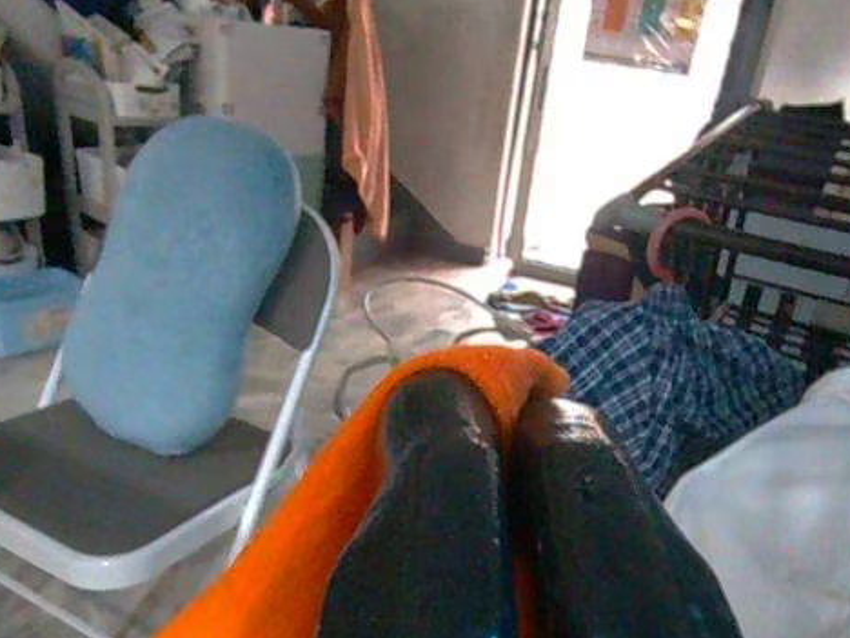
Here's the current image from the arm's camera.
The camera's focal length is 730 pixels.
true length of the blue cushion seen at (198, 237)	45.8 centimeters
